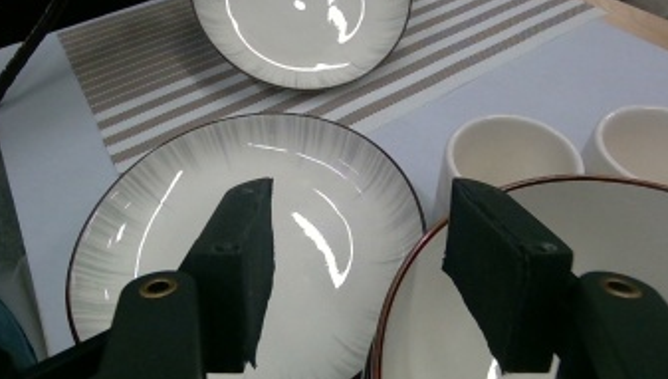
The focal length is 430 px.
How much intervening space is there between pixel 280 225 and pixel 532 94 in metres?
0.23

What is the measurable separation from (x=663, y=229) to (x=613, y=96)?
25.3 centimetres

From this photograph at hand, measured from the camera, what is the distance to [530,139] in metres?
0.23

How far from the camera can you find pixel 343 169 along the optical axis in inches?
10.47

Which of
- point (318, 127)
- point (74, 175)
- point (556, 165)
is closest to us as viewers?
point (556, 165)

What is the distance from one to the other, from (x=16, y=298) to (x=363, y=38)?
0.32 m

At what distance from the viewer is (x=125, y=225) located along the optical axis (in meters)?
0.24

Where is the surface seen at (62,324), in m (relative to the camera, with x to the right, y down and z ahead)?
(-0.151, 0.075, 0.236)

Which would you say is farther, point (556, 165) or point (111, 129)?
point (111, 129)

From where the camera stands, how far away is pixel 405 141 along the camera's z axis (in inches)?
12.26

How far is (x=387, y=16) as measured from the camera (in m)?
0.37

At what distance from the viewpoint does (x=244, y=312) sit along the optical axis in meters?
0.07

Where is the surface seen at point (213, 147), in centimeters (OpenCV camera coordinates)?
(-7.8, -2.7, 27.6)

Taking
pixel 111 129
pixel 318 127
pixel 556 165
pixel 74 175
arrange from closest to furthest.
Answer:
pixel 556 165
pixel 318 127
pixel 74 175
pixel 111 129

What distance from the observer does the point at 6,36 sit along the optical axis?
1.06 meters

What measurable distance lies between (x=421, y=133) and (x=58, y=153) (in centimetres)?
27.5

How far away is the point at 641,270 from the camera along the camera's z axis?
13.7 centimetres

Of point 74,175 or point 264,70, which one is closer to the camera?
point 74,175

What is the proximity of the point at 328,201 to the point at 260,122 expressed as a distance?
0.225ft

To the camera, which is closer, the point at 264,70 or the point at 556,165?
the point at 556,165

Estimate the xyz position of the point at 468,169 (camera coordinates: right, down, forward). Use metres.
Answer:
(0.076, -0.011, 0.244)

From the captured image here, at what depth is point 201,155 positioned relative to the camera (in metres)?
0.27

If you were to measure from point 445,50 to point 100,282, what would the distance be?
1.056 ft
